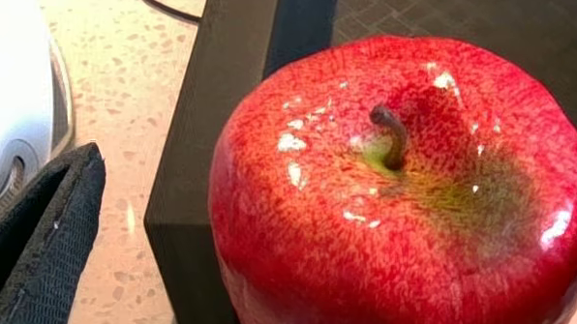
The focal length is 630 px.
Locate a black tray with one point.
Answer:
(252, 26)

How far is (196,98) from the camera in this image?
0.20 meters

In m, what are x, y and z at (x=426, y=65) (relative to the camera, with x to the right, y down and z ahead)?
(0.026, -0.018, 0.120)

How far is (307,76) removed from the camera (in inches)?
4.83

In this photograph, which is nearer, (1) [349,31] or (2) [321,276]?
(2) [321,276]

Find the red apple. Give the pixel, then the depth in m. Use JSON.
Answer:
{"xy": [399, 223], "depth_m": 0.104}

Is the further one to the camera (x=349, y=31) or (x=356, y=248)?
(x=349, y=31)

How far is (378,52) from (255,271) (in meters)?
0.05

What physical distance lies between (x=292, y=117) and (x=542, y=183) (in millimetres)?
46

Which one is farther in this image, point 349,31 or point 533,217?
point 349,31

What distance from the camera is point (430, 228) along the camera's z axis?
0.10 metres

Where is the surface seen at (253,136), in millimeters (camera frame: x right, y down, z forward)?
(-7, -5, 115)

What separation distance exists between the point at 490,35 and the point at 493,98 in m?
0.12

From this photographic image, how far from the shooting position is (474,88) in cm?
11.7

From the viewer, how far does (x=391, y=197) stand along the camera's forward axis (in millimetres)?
108

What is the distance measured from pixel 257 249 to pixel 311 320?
0.050ft

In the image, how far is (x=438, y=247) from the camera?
0.334 feet

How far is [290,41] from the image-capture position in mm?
216

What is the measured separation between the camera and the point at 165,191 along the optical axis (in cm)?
17.7
